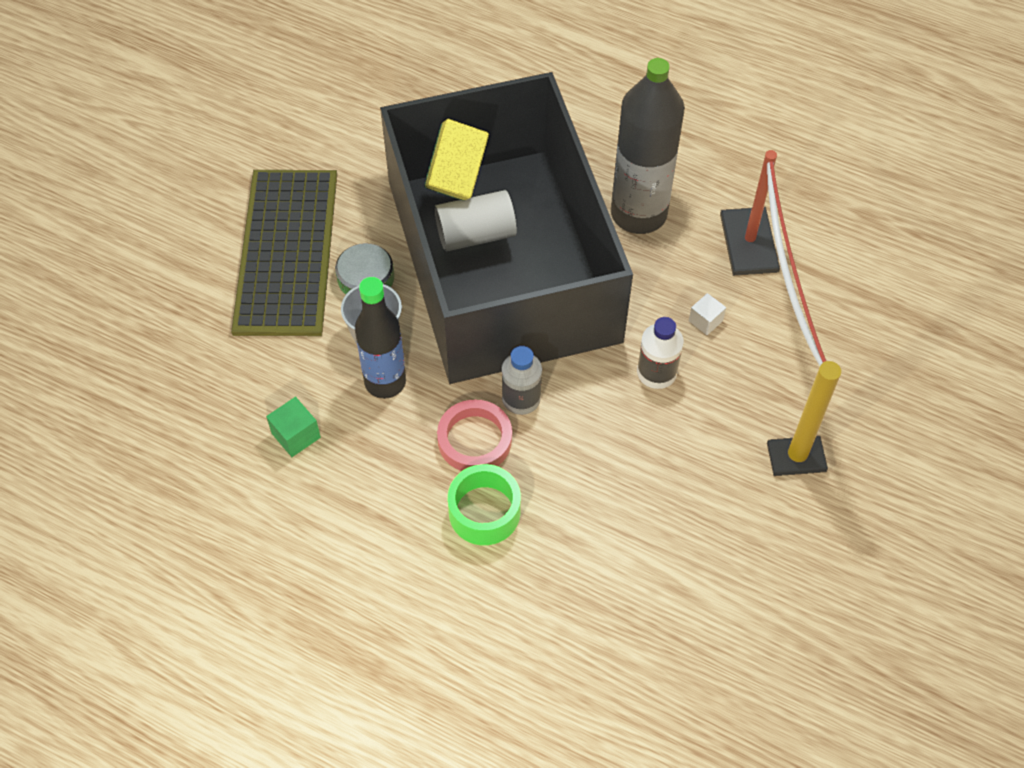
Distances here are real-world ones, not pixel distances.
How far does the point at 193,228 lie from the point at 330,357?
0.322 m

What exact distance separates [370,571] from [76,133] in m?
0.905

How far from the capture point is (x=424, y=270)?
1.881 metres

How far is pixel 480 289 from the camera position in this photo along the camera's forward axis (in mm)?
1997

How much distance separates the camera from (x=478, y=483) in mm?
1821

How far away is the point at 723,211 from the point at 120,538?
99.6cm

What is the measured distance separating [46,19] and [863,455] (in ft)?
4.969

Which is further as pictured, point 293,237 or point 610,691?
point 293,237

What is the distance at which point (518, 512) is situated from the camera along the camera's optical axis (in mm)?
1777

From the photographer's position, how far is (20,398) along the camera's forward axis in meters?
1.903

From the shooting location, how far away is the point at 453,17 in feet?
7.510

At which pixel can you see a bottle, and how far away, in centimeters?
[521,381], 182.2 centimeters

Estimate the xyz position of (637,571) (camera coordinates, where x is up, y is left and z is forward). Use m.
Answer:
(-0.245, -0.164, 1.770)

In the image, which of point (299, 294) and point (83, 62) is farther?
point (83, 62)

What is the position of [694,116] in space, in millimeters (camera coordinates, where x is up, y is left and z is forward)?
(430, -293, 2176)

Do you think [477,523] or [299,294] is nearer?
[477,523]

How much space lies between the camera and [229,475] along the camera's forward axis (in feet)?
6.041

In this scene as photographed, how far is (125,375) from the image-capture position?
1923 millimetres
